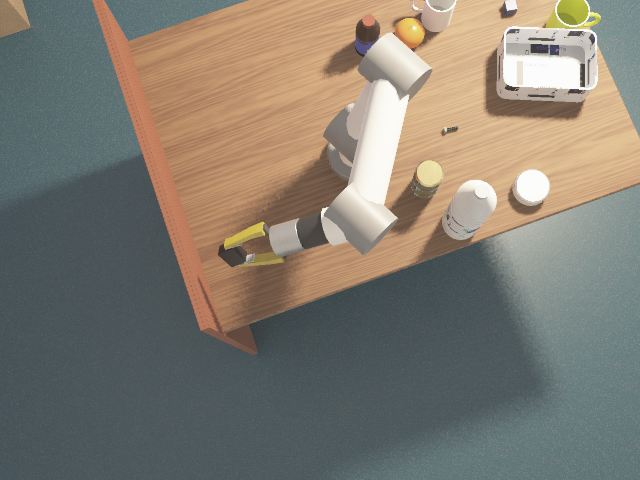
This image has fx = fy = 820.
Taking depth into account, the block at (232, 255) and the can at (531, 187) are 0.7 m apart.
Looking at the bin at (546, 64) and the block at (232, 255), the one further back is the bin.
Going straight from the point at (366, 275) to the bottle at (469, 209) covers 0.3 m.
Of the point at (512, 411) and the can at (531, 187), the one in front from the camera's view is the can at (531, 187).
